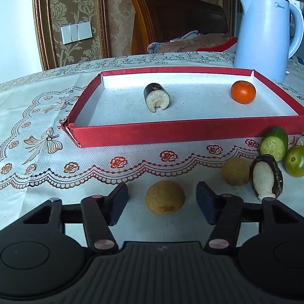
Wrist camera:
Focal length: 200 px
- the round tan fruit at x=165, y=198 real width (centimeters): 3.2
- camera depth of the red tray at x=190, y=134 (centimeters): 21.8
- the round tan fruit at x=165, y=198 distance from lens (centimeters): 14.3
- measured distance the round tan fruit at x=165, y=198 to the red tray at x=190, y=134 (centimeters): 9.5
